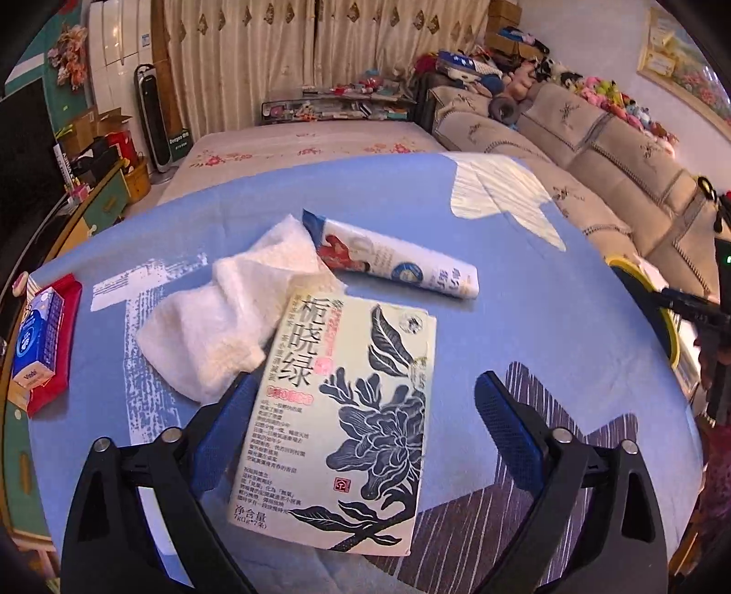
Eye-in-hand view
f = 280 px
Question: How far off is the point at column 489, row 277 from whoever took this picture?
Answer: 205 mm.

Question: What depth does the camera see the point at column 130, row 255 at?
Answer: 176 mm.

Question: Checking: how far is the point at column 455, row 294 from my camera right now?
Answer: 180 mm.

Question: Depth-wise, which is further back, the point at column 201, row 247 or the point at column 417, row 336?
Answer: The point at column 201, row 247.

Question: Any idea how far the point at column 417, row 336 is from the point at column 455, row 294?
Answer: 63 mm.

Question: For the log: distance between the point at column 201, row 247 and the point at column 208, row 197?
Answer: 51 mm.

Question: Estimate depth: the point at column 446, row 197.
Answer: 260 mm.

